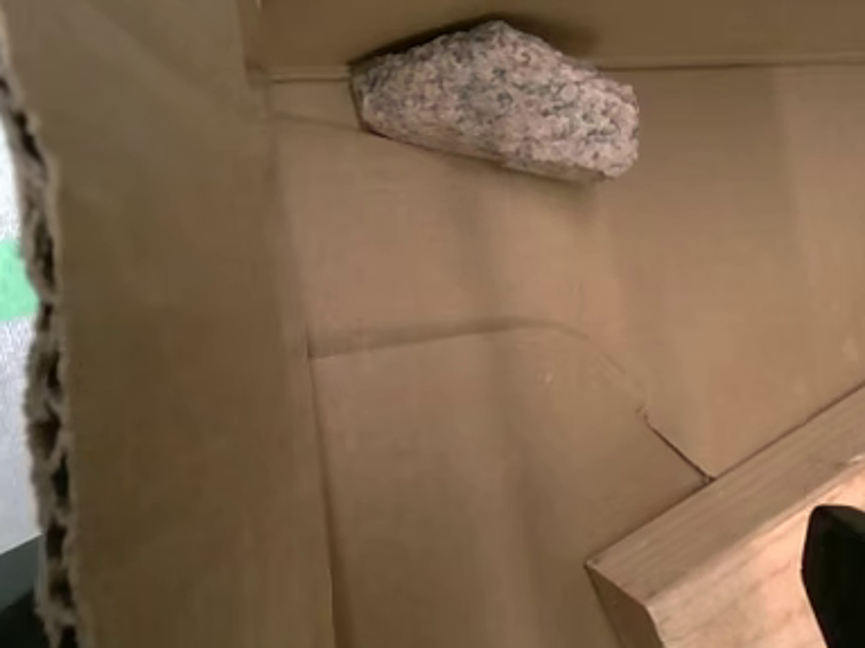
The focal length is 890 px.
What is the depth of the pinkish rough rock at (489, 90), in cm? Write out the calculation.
Actual size ≈ 6.7 cm
Endpoints: (366, 60), (636, 126)
Apparent size = √((636 - 366)² + (126 - 60)²) = 278 px
Depth = focal length × actual size / apparent size = 890 × 6.7 / 278 = 21.4 cm
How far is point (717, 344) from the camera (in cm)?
26.0
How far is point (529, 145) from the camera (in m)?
0.214
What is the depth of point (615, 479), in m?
0.254
